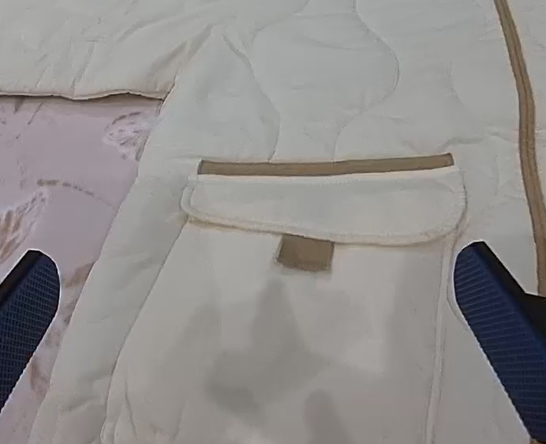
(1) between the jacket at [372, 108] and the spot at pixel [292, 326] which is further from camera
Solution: the jacket at [372, 108]
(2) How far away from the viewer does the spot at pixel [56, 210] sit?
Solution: roughly 31.1 cm
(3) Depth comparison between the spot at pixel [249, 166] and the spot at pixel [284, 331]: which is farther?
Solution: the spot at pixel [249, 166]
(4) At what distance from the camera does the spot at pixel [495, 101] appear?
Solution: roughly 29.8 cm
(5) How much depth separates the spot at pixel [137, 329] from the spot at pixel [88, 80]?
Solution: roughly 10.0 cm
